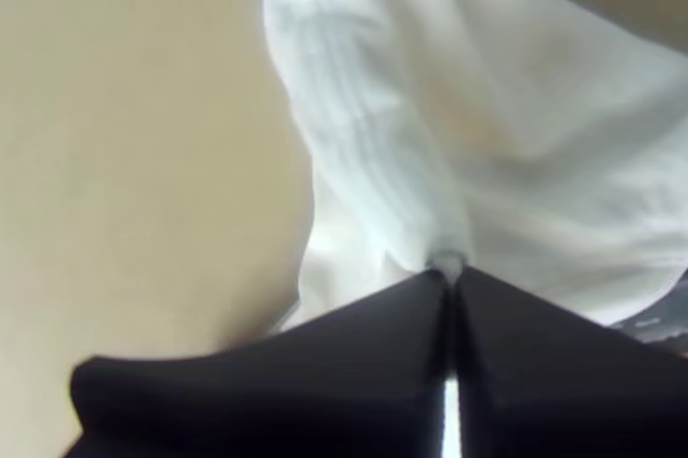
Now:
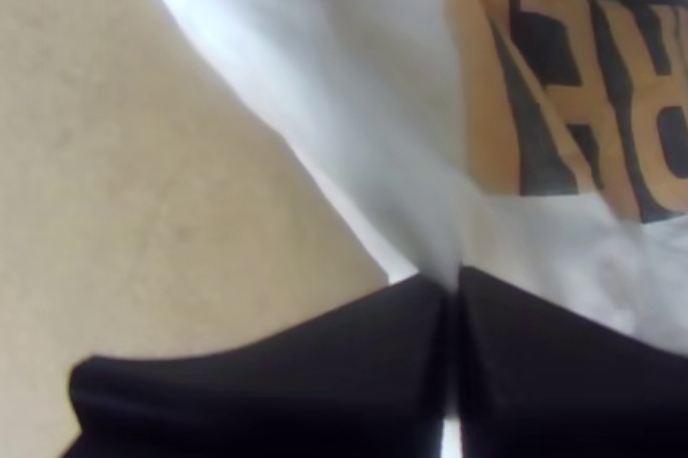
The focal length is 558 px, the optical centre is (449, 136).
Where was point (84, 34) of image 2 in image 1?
out of view
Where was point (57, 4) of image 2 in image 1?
out of view
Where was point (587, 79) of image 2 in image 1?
hidden
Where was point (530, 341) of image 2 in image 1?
on the gripper
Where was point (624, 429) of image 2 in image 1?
on the gripper
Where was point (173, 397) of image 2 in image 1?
on the gripper
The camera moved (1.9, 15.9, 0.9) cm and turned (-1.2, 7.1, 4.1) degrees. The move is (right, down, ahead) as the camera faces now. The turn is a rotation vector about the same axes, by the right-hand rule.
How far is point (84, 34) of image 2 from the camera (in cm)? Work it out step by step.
Match in image 1: out of view, so can't triangulate
Depth ≈ 12.9 cm
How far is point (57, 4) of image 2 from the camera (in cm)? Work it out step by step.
Match in image 1: out of view, so can't triangulate
Depth ≈ 12.6 cm
